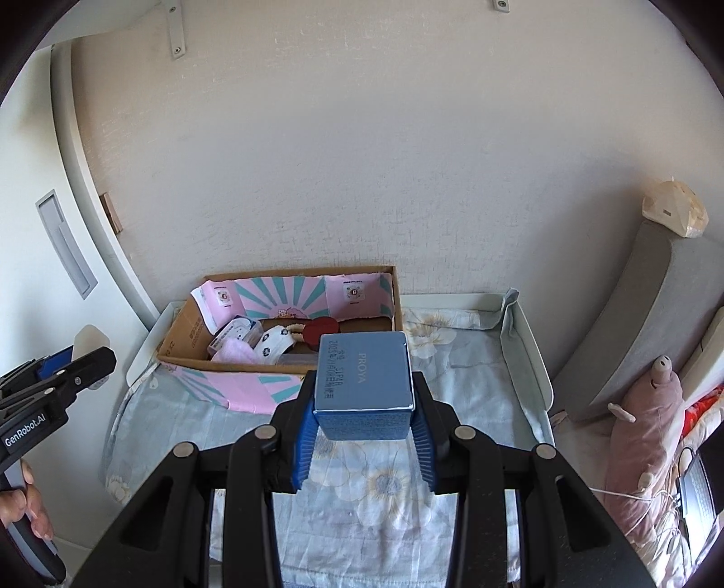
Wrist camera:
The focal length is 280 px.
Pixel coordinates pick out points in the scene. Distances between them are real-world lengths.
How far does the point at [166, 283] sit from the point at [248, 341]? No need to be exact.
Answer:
0.23 m
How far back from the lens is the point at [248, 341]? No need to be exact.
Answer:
0.38 m
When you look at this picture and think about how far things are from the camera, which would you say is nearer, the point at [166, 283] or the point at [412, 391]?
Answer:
the point at [412, 391]
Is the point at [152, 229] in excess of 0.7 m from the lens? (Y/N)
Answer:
N
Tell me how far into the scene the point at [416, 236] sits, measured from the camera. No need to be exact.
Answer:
0.35 m
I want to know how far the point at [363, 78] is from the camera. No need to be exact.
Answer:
0.22 m
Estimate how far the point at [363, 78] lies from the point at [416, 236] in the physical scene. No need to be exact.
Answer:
0.21 m
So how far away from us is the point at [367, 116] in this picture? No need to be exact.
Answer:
0.25 m
